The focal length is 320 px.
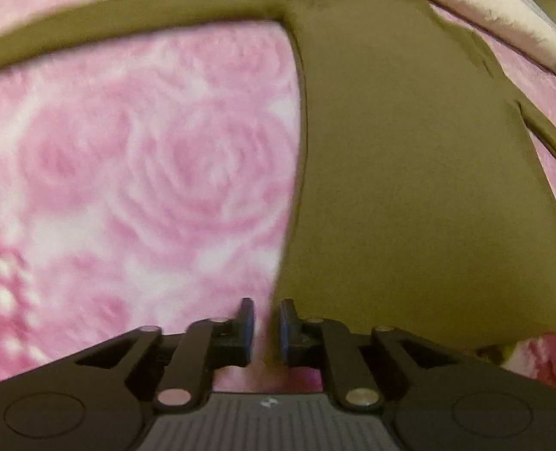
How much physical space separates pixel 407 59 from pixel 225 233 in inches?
12.37

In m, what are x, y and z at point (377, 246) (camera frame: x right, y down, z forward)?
(0.067, 0.014, 0.210)

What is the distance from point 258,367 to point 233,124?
16.5cm

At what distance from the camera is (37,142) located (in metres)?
0.179

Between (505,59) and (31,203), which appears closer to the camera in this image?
(31,203)

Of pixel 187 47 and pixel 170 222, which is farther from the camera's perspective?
pixel 187 47

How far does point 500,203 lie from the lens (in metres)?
0.266

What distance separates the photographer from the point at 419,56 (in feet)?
1.128

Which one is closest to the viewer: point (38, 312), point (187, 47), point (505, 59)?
point (38, 312)

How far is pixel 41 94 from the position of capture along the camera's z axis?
19.6cm

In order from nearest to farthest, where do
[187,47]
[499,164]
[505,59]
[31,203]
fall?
[31,203]
[187,47]
[499,164]
[505,59]

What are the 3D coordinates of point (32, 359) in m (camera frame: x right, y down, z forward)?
(-0.137, 0.075, 0.129)

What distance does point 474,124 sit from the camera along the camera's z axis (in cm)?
31.0

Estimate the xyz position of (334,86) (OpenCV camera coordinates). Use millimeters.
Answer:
(52, -125, 267)

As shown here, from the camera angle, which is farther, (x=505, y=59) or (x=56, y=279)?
(x=505, y=59)

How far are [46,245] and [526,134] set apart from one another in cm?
55.7

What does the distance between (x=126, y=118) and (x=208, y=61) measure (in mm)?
92

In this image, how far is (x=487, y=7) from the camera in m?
0.479

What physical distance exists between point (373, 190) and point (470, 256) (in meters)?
0.100

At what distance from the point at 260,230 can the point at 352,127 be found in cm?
12.3

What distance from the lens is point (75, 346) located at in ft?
0.460

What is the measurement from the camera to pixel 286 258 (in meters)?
0.192

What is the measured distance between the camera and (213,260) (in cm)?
18.0
